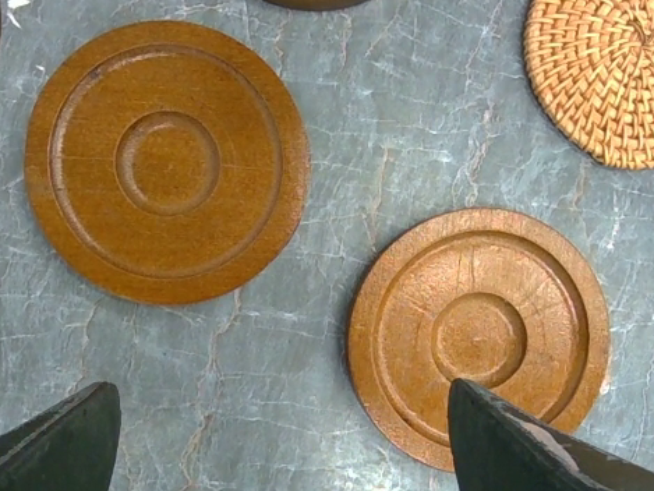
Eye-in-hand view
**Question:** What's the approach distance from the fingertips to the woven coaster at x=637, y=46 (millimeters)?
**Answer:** ~163 mm.

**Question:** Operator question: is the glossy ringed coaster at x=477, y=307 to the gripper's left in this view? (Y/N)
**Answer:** N.

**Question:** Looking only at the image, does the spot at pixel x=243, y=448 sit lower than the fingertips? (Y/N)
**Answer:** Y.

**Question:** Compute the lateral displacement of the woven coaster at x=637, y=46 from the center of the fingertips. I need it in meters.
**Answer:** Right 0.148 m.

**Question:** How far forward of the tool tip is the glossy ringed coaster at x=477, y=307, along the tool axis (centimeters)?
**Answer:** ~8.2 cm.

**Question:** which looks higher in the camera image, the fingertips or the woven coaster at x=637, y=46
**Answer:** The woven coaster at x=637, y=46.

